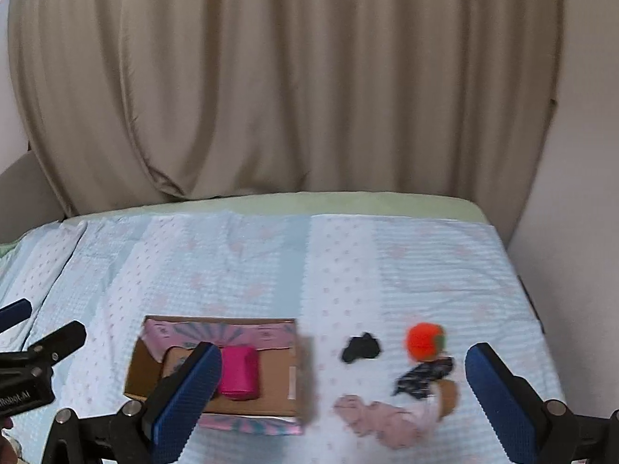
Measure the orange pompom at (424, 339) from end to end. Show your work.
Actual size: about 7.3 cm
Endpoints: (423, 362), (426, 322)
Apparent size = sqrt((426 - 423)^2 + (362 - 322)^2) = 40 px
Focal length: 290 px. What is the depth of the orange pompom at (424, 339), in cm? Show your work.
Depth = focal length * actual size / apparent size = 290 * 7.3 / 40 = 52.9 cm
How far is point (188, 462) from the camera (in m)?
0.350
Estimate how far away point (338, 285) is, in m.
0.649
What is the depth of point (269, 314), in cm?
59.4
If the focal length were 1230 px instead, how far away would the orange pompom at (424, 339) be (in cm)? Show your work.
Depth = focal length * actual size / apparent size = 1230 * 7.3 / 40 = 224.5 cm
